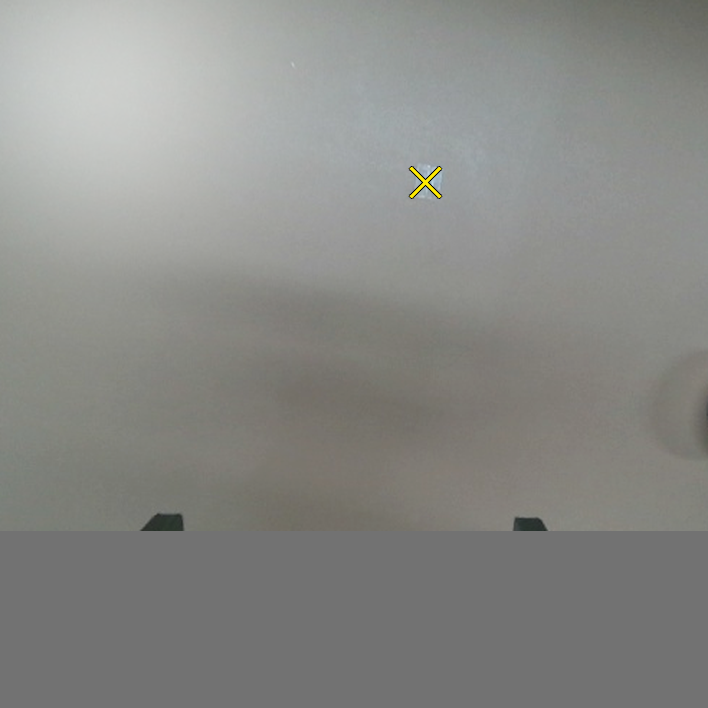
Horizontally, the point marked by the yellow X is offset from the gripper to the right.
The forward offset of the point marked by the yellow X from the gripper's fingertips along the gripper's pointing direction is 0.381 meters.
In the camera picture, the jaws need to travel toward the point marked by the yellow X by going up.
